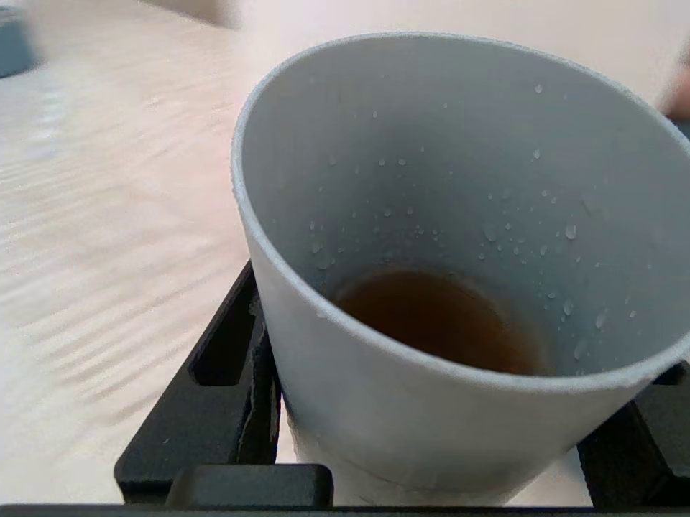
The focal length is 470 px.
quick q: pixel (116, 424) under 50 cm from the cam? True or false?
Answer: True.
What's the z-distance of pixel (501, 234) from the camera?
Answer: ~10.5 cm.
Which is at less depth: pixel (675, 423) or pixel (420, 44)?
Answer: Pixel (675, 423).
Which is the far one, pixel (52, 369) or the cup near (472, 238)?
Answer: Pixel (52, 369).
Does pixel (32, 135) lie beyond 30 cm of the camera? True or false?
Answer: True.
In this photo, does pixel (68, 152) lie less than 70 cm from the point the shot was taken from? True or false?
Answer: True.
